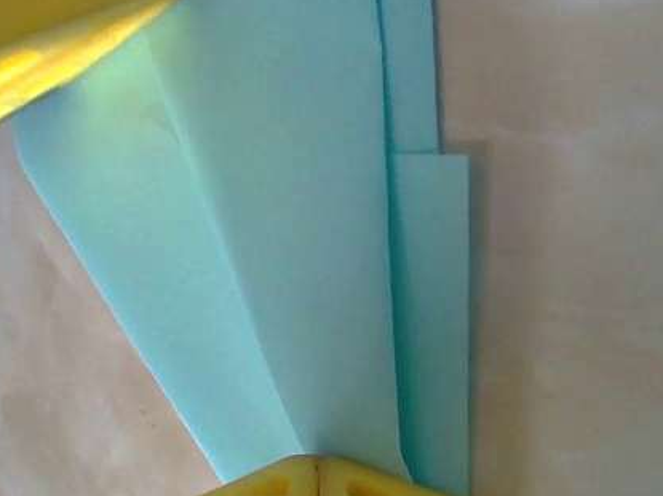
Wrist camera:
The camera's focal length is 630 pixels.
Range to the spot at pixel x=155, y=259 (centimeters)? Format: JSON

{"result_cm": 10.9}

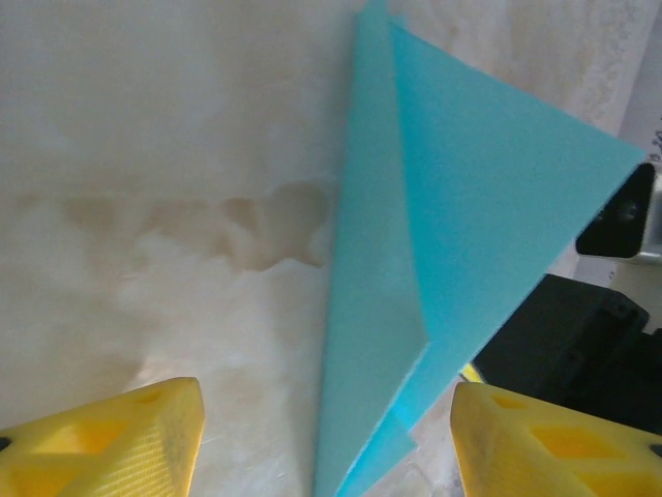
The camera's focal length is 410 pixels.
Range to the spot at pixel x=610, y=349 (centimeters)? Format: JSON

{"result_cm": 15.0}

